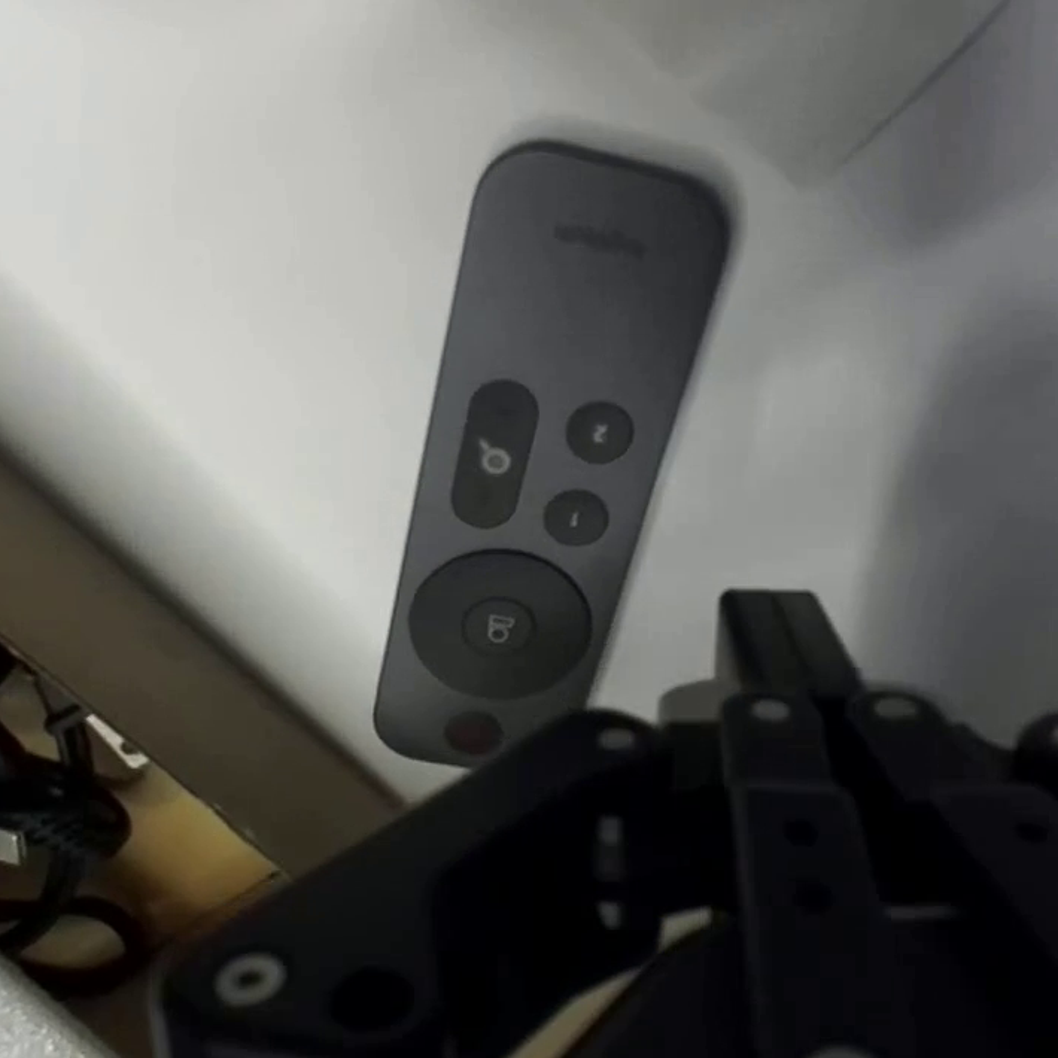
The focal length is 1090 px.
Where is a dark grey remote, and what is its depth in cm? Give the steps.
Pixel: (558, 449)
Endpoints: (426, 439), (656, 486)
Span in the image = √((656 - 426)² + (486 - 439)²) = 235 px
Actual span ≈ 4.8 cm
Depth = focal length · actual span / span in the image = 1090 · 4.8 / 235 = 22.3 cm
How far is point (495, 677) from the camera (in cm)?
24.8
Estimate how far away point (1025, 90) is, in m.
0.192
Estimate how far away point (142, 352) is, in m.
0.212
